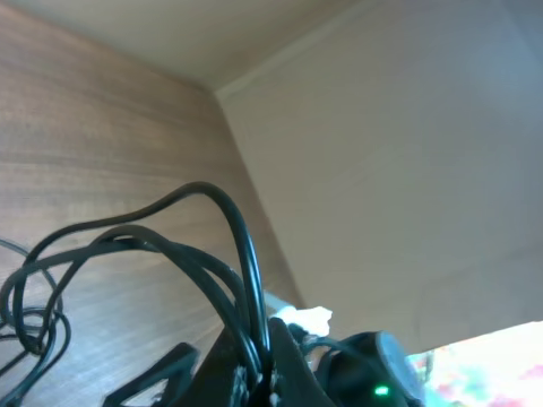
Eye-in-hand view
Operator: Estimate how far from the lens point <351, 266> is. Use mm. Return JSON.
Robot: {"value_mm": 872}
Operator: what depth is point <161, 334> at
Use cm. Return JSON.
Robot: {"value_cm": 47}
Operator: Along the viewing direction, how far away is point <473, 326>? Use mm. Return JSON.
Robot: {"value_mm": 786}
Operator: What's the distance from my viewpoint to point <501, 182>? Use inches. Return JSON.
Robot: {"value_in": 30}
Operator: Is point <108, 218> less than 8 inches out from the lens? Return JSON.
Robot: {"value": false}
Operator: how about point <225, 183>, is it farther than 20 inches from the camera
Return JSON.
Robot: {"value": true}
